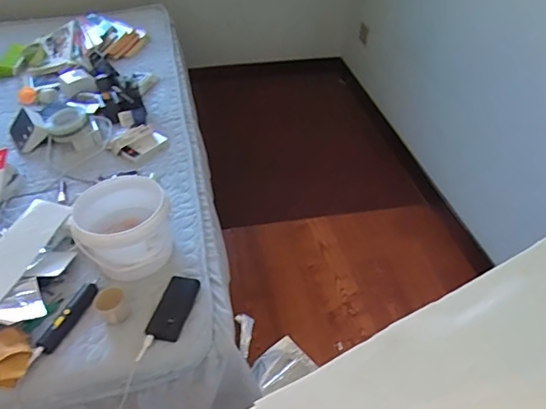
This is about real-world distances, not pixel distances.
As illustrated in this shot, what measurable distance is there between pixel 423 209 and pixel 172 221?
39.69 inches

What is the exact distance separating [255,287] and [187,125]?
22.43 inches

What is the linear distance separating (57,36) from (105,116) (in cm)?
62.8

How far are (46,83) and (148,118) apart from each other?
436 mm

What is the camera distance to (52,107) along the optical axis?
58.81 inches

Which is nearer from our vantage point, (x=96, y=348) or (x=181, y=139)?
(x=96, y=348)

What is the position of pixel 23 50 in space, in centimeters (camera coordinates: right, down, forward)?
(-93.0, -57.4, 177.9)

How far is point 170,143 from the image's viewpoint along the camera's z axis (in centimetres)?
142.2

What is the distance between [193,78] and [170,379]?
168.7cm

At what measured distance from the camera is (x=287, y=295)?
1.562 meters

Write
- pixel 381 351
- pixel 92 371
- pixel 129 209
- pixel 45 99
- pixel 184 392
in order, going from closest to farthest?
pixel 381 351 → pixel 92 371 → pixel 184 392 → pixel 129 209 → pixel 45 99

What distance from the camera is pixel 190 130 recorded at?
148.0 centimetres

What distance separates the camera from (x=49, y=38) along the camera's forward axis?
184.4cm

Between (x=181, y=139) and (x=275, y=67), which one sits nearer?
(x=181, y=139)

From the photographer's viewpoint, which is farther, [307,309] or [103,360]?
[307,309]

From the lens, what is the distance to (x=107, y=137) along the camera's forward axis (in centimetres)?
146.0

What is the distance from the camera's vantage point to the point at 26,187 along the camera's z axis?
130.5 cm

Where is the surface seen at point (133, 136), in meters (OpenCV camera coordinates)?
(-0.406, -0.199, 1.391)

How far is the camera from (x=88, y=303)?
0.994 m

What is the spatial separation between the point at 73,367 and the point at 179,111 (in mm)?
885

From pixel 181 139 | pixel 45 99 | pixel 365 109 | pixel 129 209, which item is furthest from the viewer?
pixel 365 109

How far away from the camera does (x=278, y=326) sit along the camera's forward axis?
1.492 m

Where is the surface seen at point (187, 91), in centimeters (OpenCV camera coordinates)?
(-29.7, -39.1, 165.5)
